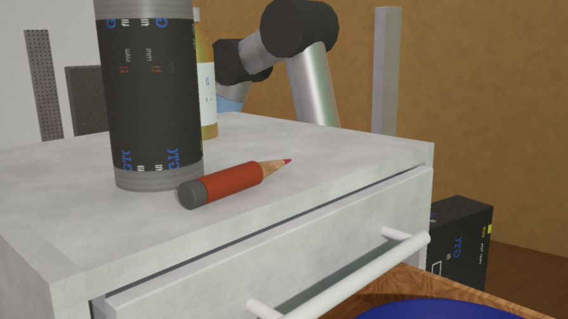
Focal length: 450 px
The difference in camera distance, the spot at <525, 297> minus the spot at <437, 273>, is 170.8 cm.
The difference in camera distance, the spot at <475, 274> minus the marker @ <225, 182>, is 41.9 cm.
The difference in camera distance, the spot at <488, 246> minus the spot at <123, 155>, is 40.5 cm.
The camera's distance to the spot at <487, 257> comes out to 71.1 cm.
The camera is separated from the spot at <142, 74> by 28.4 cm.
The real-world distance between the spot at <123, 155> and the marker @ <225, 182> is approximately 7.5 cm.
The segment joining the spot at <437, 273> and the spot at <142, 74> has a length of 52.2 cm.
